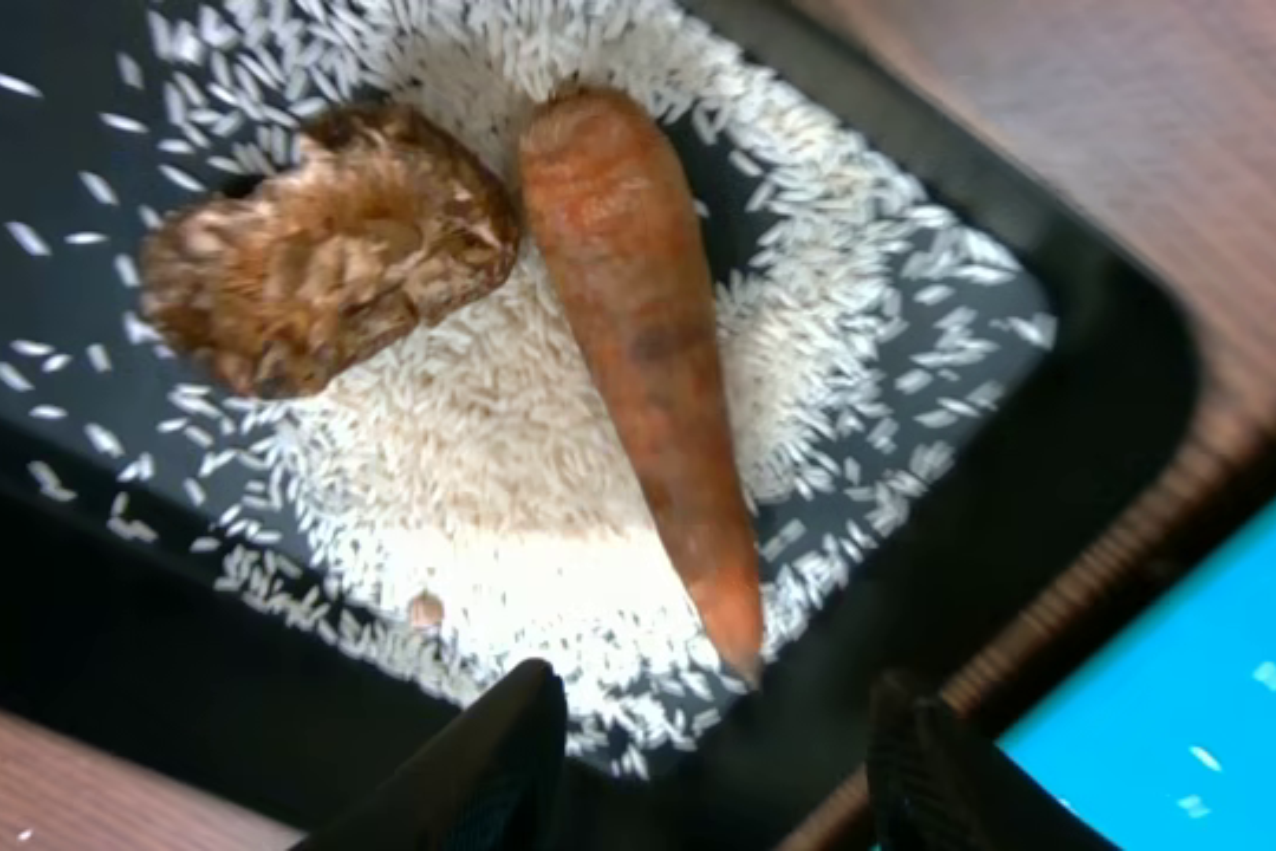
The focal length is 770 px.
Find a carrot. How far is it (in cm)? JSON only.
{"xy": [608, 199], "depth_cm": 11.7}
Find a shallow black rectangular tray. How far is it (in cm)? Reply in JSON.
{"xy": [119, 653], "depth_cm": 16.7}
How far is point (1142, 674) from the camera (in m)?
0.189
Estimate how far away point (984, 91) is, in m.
0.137
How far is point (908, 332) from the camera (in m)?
0.153
